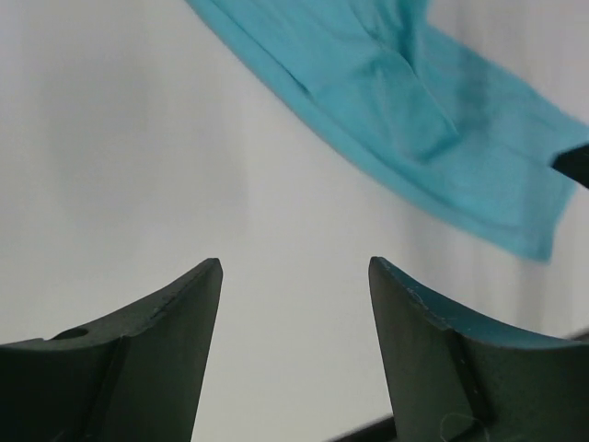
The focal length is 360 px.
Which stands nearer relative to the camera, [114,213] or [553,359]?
[553,359]

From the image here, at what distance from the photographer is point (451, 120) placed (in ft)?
1.30

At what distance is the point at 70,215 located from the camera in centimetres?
25.9

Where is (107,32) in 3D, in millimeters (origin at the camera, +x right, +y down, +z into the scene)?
(-133, -130, 252)

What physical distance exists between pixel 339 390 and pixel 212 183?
0.26 m

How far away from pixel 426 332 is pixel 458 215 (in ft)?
1.22

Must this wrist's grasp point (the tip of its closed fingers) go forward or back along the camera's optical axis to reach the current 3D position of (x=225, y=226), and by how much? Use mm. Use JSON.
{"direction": "forward", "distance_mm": 158}

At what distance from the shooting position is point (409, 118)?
36.3cm

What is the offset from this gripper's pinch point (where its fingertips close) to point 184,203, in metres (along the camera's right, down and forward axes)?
(-0.088, -0.029, 0.141)

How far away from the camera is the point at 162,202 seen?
283 mm

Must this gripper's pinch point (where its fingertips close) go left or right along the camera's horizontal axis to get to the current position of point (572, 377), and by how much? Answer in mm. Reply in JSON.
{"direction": "right", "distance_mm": 37}

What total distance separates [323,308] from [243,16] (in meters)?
0.27

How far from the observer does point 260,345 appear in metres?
0.34

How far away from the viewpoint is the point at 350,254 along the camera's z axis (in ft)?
1.19

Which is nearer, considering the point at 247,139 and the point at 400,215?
the point at 247,139

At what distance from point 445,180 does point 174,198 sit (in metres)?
0.29

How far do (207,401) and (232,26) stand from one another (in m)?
0.32

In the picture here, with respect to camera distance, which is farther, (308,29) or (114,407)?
(308,29)

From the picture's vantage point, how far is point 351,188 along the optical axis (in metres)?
0.35

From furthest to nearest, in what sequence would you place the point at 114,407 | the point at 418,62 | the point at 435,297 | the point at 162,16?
the point at 418,62 > the point at 162,16 > the point at 435,297 > the point at 114,407

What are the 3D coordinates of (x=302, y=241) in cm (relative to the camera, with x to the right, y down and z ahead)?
(0.6, 2.2, 33.9)

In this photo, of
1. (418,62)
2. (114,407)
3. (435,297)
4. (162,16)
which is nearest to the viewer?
(114,407)

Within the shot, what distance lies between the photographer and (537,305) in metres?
0.51

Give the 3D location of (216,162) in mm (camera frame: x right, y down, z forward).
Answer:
(-65, -46, 297)

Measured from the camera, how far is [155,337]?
0.272 ft

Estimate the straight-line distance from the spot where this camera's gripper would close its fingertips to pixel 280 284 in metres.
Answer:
0.19

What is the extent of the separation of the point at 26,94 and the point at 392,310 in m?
0.27
